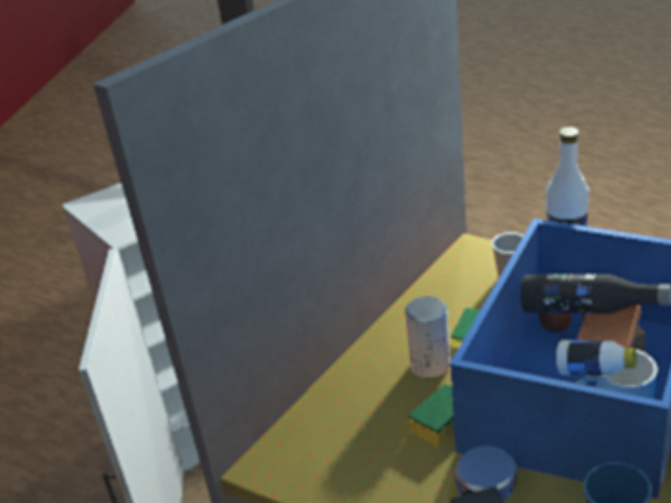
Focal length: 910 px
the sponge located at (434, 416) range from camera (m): 1.3
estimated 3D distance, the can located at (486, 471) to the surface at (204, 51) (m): 0.7
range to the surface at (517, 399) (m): 1.2
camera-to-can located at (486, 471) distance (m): 1.2
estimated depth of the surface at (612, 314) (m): 1.4
